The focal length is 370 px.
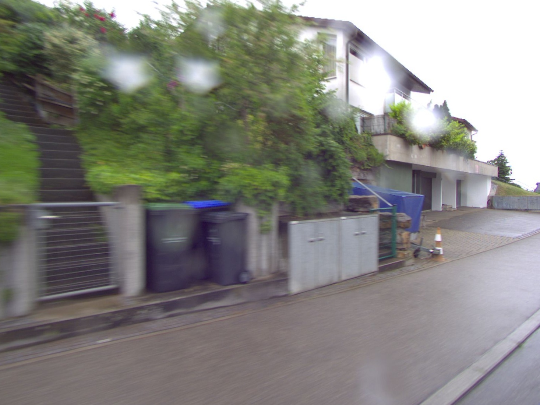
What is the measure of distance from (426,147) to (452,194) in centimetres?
1243

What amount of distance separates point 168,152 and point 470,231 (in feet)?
41.5

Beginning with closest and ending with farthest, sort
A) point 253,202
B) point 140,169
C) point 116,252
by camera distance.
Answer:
point 116,252 < point 253,202 < point 140,169

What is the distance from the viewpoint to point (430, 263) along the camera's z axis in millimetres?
7902

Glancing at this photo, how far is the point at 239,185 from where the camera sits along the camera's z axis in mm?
4976

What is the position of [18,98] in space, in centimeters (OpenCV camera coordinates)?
(-610, -244, 897)

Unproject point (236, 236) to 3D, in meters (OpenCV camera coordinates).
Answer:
(-0.43, 0.42, 4.75)

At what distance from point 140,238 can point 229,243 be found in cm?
110

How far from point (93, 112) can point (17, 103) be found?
2725 mm

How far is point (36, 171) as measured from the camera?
18.8 ft

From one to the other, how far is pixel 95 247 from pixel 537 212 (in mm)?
30287

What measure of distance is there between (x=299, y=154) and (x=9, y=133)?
489cm

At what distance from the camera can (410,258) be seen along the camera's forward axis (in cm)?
772

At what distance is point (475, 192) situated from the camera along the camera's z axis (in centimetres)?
2995

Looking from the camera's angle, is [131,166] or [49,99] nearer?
[131,166]

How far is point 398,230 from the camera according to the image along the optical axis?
25.4 ft

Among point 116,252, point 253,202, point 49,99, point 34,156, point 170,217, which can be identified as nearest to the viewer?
point 116,252

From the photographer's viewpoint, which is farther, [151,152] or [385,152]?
[385,152]

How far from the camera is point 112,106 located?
673 cm

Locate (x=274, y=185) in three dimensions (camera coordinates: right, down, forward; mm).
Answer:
(63, -238, 5125)

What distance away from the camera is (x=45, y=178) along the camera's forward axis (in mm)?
5499

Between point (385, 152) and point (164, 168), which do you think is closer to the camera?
point (164, 168)

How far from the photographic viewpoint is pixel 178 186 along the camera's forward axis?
526 cm
